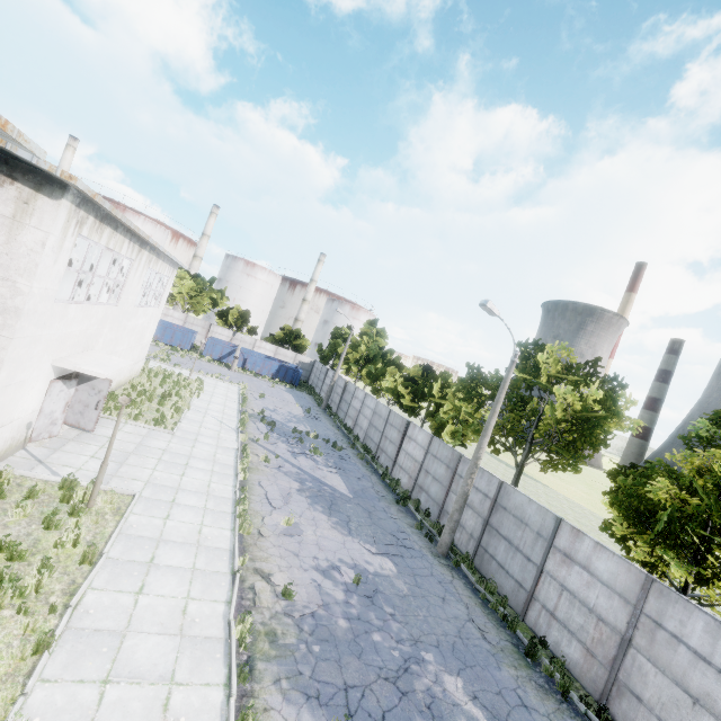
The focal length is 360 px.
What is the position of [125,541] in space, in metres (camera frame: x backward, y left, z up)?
(-9.22, 6.01, -4.62)

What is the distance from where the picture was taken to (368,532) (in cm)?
1453

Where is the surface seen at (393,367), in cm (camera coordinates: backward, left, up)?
(-3491, -322, -71)

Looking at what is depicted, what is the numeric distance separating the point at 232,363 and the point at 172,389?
52.8 feet

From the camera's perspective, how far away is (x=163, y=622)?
7.41 metres

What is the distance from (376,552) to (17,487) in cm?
1101

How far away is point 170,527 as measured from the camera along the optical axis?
1038 centimetres

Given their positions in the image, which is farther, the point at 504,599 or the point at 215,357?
the point at 215,357

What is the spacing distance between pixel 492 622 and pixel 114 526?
1169 centimetres

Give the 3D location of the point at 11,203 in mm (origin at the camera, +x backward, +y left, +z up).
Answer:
(-8531, 8251, 3719)

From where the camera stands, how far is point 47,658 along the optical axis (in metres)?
6.00

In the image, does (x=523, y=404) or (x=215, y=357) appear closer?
(x=523, y=404)

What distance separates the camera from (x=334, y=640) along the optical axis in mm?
8547

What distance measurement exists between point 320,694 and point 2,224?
12.5m

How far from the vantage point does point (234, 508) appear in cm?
1262

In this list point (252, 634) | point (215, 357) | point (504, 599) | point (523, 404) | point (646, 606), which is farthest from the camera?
point (215, 357)

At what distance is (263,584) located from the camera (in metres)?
9.45

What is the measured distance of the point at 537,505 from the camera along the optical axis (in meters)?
13.2

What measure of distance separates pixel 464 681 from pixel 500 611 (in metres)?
3.96

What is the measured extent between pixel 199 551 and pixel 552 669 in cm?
1043

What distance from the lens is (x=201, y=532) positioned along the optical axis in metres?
10.7

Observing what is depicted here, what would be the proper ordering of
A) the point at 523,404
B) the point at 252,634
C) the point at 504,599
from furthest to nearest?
the point at 523,404
the point at 504,599
the point at 252,634

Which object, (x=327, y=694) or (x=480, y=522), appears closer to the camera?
(x=327, y=694)
